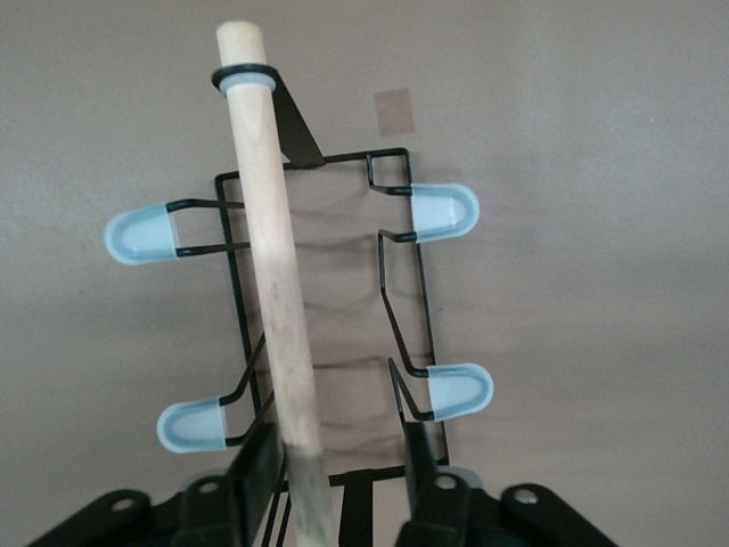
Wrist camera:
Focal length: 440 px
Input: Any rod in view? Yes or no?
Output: Yes
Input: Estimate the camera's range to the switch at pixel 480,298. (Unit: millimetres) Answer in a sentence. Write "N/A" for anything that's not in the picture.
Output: N/A
